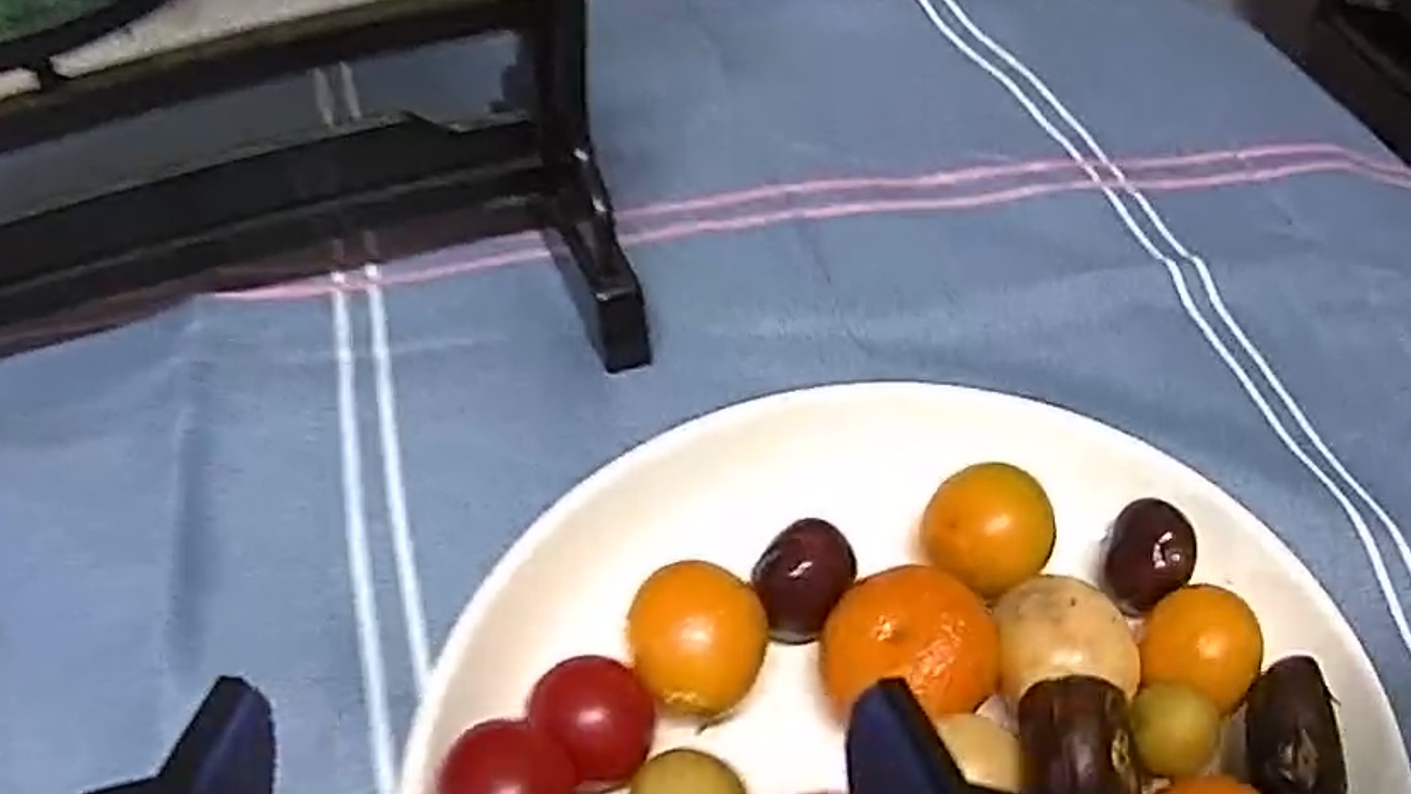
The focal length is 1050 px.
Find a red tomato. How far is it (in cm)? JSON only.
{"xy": [588, 704], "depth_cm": 22.9}
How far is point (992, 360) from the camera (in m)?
0.33
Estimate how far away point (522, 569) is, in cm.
25.6
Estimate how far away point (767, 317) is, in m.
0.36
